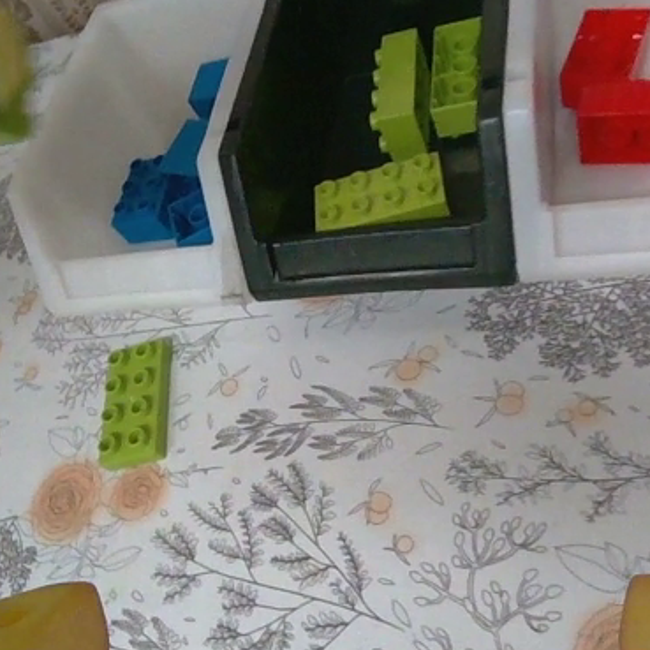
### If I push the small blue brick located at (203, 83) from its right side, will it move away from the centre or toward the centre of the photo?
[A] toward the centre
[B] away from the centre
[B]

### From the camera's view, which way should the gripper move to reach the lime green lego located at (136, 388): left or right?
[A] right
[B] left
[B]

### To retreat from the lime green lego located at (136, 388), should a gripper at the image's centre head right or left in the picture?
[A] right
[B] left
[A]

### If the gripper must move away from the small blue brick located at (203, 83), should it shift left or right in this view?
[A] right
[B] left
[A]

